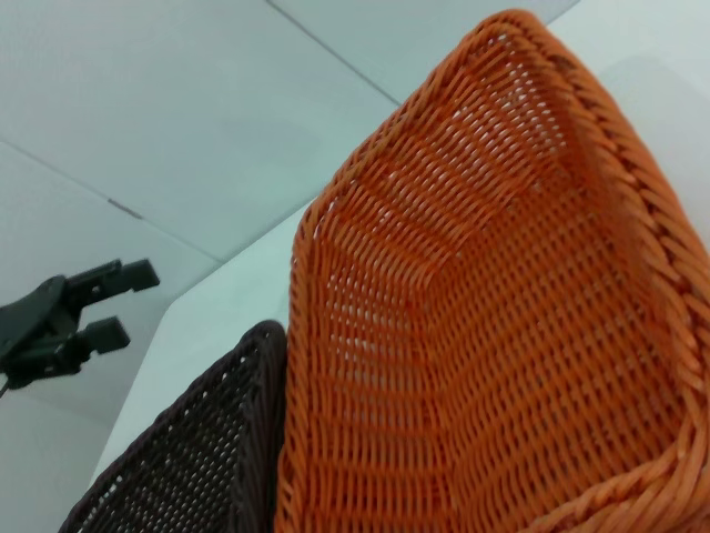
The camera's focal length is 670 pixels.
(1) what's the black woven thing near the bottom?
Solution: a basket
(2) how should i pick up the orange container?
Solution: pinch it by the thick braided rim, gently so the weave doesn't bend.
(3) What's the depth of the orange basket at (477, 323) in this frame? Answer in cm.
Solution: Around 39.9 cm
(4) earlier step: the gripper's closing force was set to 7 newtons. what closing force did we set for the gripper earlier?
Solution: 7 newtons
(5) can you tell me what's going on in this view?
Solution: two woven baskets, one orange and one black, sit side by side on a white surface. the orange one looks empty, and a dark two-fingered gripper pokes in from the left. behind them are plain pale panels.
